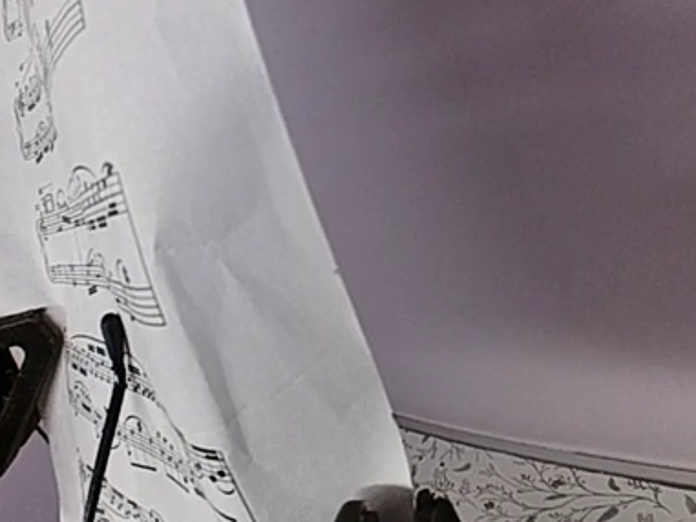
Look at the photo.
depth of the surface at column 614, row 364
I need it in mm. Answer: It's 637 mm away.
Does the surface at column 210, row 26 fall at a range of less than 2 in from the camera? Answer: No
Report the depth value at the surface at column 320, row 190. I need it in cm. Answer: Close to 83.3 cm.
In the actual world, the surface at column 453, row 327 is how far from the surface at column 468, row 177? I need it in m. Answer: I'd say 0.239 m.
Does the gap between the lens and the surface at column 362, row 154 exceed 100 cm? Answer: No
